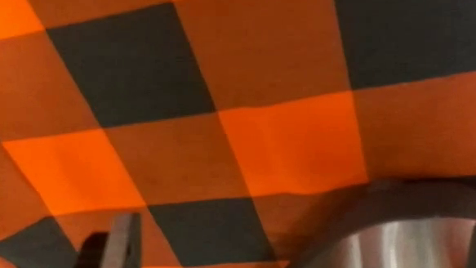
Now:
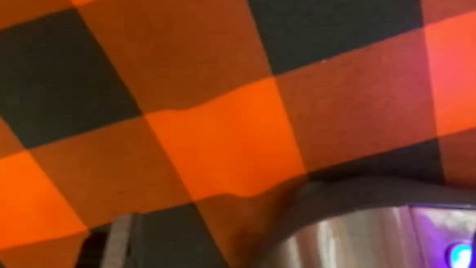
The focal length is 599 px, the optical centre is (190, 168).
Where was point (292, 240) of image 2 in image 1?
[346, 242]
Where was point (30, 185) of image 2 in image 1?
[100, 161]
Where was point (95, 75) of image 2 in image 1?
[178, 69]
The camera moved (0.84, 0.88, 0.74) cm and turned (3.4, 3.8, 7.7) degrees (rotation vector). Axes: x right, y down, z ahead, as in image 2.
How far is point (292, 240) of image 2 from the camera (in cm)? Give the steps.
In image 1: (346, 242)
Lens distortion: small
Corrected for the turn = (346, 242) rotated by (-3.4, -3.8, -7.7) degrees = (316, 258)
Parallax in x = 316 - 292 = 24 px
Pixels from centre = 316 - 190 = 126 px
Depth = (focal length · move right - pixels from centre · move ahead) / parallax = (599 · 0.84 - 126 · 0.74) / 24 = (503.16 - 93.24) / 24 = 409.92 / 24 = 17.1 cm
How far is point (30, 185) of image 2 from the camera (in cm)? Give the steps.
In image 1: (100, 161)
Lens distortion: small
Corrected for the turn = (100, 161) rotated by (-3.4, -3.8, -7.7) degrees = (61, 212)
Parallax in x = 61 - 30 = 31 px
Pixels from centre = 61 - 190 = -129 px
Depth = (focal length · move right - pixels from centre · move ahead) / parallax = (599 · 0.84 - (-129) · 0.74) / 31 = (503.16 - (-95.46)) / 31 = 598.62 / 31 = 19.3 cm
